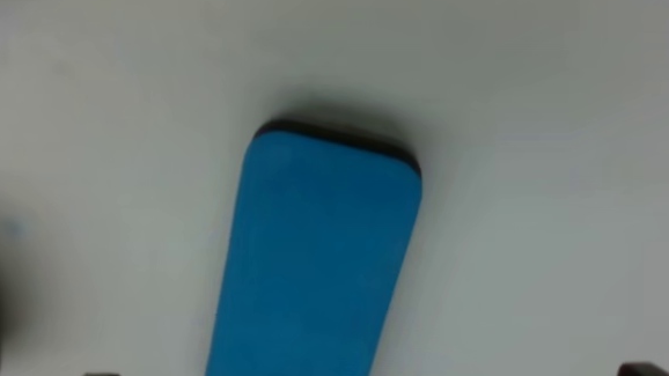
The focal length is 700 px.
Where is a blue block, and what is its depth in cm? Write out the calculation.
Location: (328, 200)
Endpoints: (225, 272), (386, 311)
Span in pixels = √((386 - 225)² + (311 - 272)²) = 166 px
Actual span ≈ 5.3 cm
Depth = focal length × actual span / span in pixels = 700 × 5.3 / 166 = 22.3 cm
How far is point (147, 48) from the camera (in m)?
0.21
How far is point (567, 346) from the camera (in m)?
0.25
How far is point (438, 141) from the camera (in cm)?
22.0
